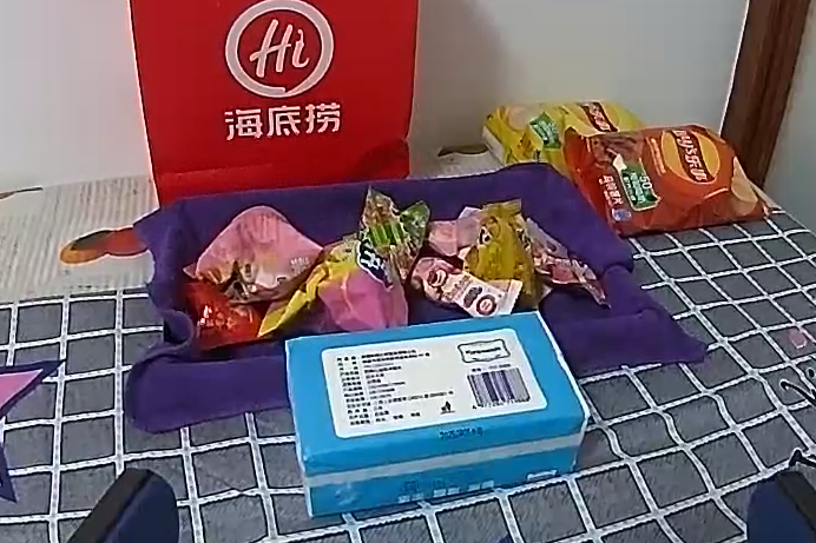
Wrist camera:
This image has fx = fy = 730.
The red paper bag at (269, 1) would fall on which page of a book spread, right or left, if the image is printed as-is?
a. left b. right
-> a
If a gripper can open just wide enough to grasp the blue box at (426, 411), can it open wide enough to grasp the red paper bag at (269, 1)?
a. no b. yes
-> a
